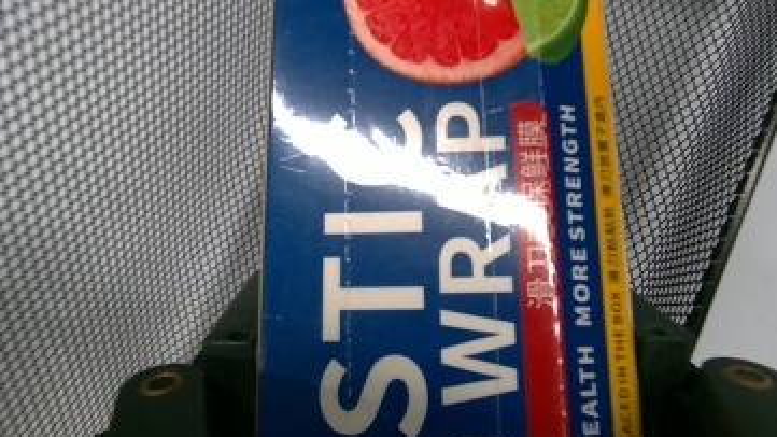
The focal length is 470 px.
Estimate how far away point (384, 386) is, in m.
0.07
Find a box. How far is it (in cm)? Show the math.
Location: (448, 386)
Edge pixels: (263, 258), (623, 258)
Size in the image = 623 − 263 = 360 px
Physical size ≈ 5.2 cm
Depth = focal length × physical size / size in the image = 470 × 5.2 / 360 = 6.8 cm
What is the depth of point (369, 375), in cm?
6.6
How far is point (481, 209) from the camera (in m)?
0.07
